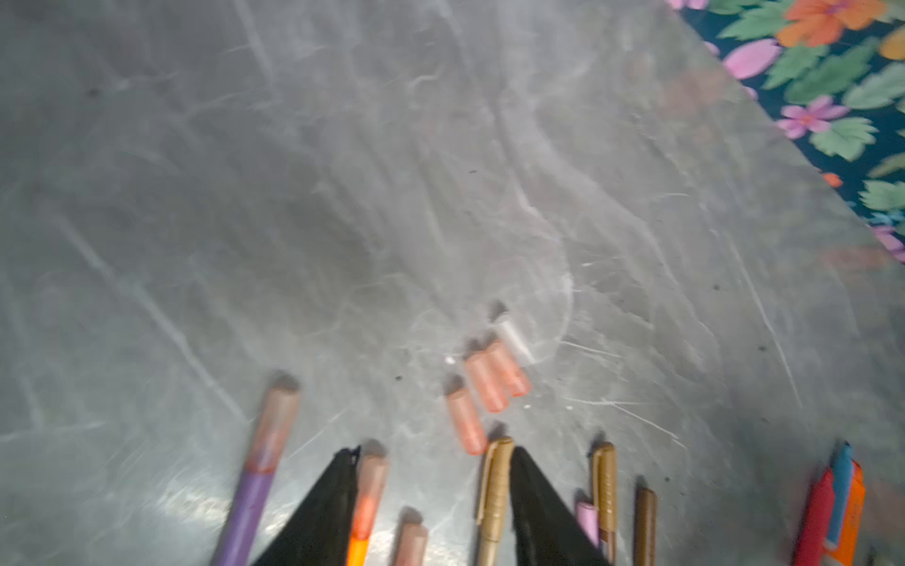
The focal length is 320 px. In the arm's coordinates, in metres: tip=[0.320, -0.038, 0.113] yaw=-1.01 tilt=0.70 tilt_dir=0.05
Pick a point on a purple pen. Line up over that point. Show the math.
Purple pen: pixel (281, 405)
Going straight down, the gripper lands at: (365, 402)
Offset right in the image ~ -0.045 m
Offset up in the image ~ 0.001 m
Image right, in the arm's axes = (cos(yaw), sin(yaw)) = (cos(-1.01), sin(-1.01)) = (0.532, -0.847)
Image up, in the arm's axes = (-sin(yaw), cos(yaw)) = (0.847, 0.532)
Move = offset right * image right + offset up * image up = -0.045 * (0.532, -0.847) + 0.001 * (0.847, 0.532) = (-0.023, 0.039) m
New position = tip + move = (0.320, -0.038) + (-0.023, 0.039) = (0.297, 0.001) m
Length of the move = sqrt((-0.023)**2 + 0.039**2) = 0.045 m
Lined up before moving (within 0.02 m)? 0.045 >= 0.02, so no
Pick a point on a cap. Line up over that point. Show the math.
Cap: pixel (466, 421)
Going straight down, the gripper lands at: (365, 402)
Offset right in the image ~ 0.060 m
Offset up in the image ~ -0.014 m
Image right, in the arm's axes = (cos(yaw), sin(yaw)) = (cos(-1.01), sin(-1.01)) = (0.532, -0.847)
Image up, in the arm's axes = (-sin(yaw), cos(yaw)) = (0.847, 0.532)
Move = offset right * image right + offset up * image up = 0.060 * (0.532, -0.847) + (-0.014) * (0.847, 0.532) = (0.020, -0.058) m
New position = tip + move = (0.320, -0.038) + (0.020, -0.058) = (0.340, -0.096) m
Length of the move = sqrt(0.020**2 + (-0.058)**2) = 0.061 m
Lined up before moving (within 0.02 m)? 0.061 >= 0.02, so no
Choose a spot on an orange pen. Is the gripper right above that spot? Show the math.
Orange pen: pixel (375, 466)
Going straight down, the gripper lands at: (365, 402)
Offset right in the image ~ 0.006 m
Offset up in the image ~ -0.034 m
Image right, in the arm's axes = (cos(yaw), sin(yaw)) = (cos(-1.01), sin(-1.01)) = (0.532, -0.847)
Image up, in the arm's axes = (-sin(yaw), cos(yaw)) = (0.847, 0.532)
Move = offset right * image right + offset up * image up = 0.006 * (0.532, -0.847) + (-0.034) * (0.847, 0.532) = (-0.026, -0.023) m
New position = tip + move = (0.320, -0.038) + (-0.026, -0.023) = (0.294, -0.061) m
Length of the move = sqrt((-0.026)**2 + (-0.023)**2) = 0.035 m
Lined up (within 0.02 m)? 0.035 >= 0.02, so no
